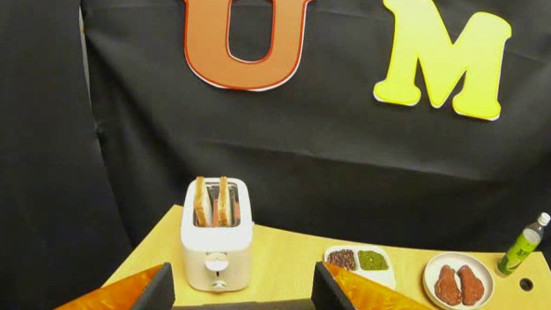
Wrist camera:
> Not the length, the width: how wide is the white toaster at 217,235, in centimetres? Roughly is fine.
approx. 11 cm
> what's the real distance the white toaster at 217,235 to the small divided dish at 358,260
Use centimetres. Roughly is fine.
approx. 33 cm
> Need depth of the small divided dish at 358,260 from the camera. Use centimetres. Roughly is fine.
approx. 56 cm
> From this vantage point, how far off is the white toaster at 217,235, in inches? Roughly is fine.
approx. 17 in
